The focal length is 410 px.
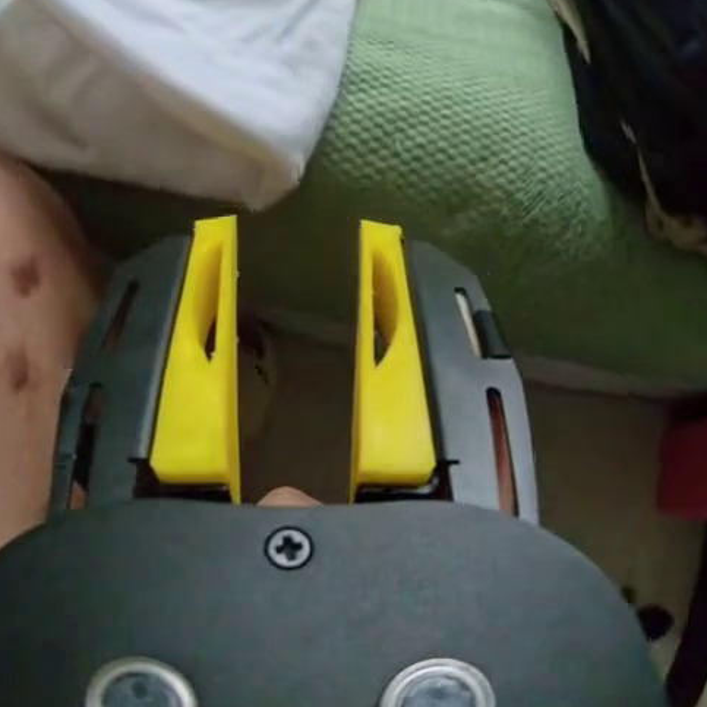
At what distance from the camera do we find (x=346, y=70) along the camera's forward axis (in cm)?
20.1

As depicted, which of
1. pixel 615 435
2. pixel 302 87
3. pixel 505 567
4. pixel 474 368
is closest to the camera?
pixel 505 567

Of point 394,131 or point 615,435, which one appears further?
point 615,435

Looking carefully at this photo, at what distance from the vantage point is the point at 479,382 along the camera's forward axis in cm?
8.0

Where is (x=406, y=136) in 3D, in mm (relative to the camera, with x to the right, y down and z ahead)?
(33, -119, 209)

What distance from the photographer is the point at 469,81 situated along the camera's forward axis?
21.9 cm

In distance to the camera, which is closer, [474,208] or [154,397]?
[154,397]

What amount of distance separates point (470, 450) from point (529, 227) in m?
0.20

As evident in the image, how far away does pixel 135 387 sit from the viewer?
0.07 m

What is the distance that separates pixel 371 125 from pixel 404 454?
0.641 feet

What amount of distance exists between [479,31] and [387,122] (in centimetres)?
13.6

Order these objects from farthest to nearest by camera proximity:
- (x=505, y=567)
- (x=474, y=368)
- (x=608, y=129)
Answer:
1. (x=608, y=129)
2. (x=474, y=368)
3. (x=505, y=567)

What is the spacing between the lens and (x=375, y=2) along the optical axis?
222 millimetres

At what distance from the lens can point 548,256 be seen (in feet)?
0.78

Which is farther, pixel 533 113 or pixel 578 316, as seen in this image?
pixel 578 316

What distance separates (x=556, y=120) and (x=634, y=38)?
0.254 feet

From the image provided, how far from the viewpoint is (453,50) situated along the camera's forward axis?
0.23m

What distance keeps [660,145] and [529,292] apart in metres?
0.12

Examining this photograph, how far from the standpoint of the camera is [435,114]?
210 millimetres

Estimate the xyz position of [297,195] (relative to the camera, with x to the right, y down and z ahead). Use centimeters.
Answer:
(-3.0, -8.7, 21.5)

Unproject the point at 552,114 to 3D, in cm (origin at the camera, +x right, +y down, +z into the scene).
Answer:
(13.9, -14.7, 22.6)

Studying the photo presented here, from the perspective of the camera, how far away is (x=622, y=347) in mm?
276

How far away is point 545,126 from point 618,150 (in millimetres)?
51
